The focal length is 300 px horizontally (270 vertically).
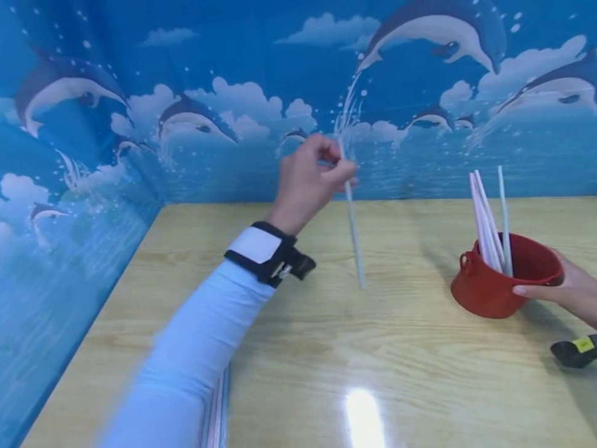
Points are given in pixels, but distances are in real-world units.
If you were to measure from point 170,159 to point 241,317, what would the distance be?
46.4 cm

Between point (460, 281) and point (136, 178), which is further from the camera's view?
point (136, 178)

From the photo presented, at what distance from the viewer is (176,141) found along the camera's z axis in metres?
0.568

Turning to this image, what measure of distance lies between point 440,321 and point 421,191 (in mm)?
317

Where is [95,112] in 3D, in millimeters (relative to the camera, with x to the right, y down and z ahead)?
(-346, -211, 471)

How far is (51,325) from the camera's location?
41.9 centimetres

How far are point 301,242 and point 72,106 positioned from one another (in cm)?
47.1

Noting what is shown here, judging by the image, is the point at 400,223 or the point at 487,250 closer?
the point at 487,250

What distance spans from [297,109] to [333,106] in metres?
0.061

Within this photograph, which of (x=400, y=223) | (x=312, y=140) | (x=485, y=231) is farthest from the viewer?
(x=400, y=223)

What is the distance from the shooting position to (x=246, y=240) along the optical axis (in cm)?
28.4

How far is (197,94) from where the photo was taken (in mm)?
481

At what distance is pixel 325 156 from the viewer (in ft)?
1.129

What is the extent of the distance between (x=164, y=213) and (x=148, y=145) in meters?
0.205

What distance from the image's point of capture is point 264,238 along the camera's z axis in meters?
0.280

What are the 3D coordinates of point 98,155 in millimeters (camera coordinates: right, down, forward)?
(-363, -138, 502)

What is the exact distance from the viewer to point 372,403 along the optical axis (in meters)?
0.390

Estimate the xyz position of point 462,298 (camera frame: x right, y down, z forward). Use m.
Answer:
(0.254, 0.129, 0.491)

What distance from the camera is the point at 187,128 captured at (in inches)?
21.25

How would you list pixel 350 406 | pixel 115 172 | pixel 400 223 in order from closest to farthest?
pixel 350 406 → pixel 115 172 → pixel 400 223

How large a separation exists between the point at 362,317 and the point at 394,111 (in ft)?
1.233

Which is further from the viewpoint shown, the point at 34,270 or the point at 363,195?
the point at 363,195

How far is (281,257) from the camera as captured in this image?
0.295 m
